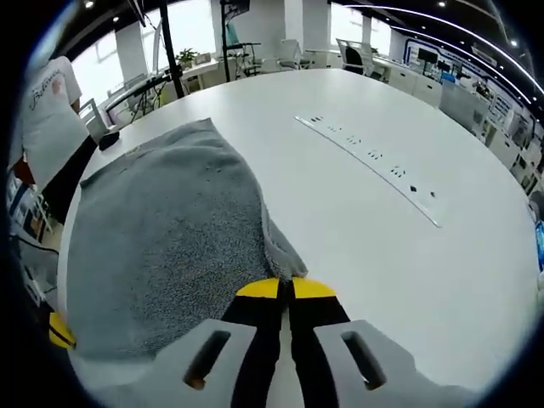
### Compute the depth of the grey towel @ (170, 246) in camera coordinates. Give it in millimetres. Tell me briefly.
The depth of the grey towel @ (170, 246) is 133 millimetres.

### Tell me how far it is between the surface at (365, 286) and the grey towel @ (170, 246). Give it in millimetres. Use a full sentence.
The actual distance between the surface at (365, 286) and the grey towel @ (170, 246) is close to 166 millimetres.

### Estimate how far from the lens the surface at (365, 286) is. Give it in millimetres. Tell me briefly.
The surface at (365, 286) sits 118 millimetres from the camera.

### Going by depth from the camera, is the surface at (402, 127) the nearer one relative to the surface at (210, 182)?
No

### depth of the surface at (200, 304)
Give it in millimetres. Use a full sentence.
The photo places the surface at (200, 304) at a depth of 104 millimetres.

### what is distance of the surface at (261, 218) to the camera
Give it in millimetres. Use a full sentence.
The surface at (261, 218) lies at roughly 151 millimetres from the camera.

